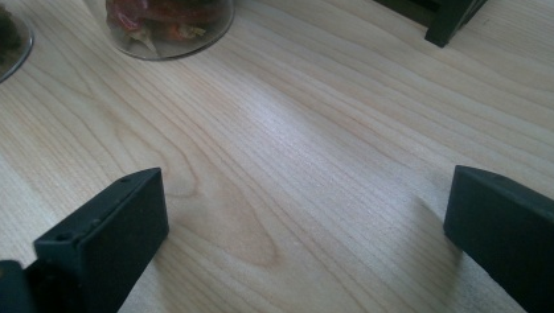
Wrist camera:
Point (376, 293) nearer to the lens than point (155, 118)? Yes or no?
Yes
Is point (369, 250) less than 7 centimeters away from where the picture was taken? Yes or no?
No
Give the depth of point (229, 62) relative to the camera. Answer in cm. Round it.
About 13 centimeters
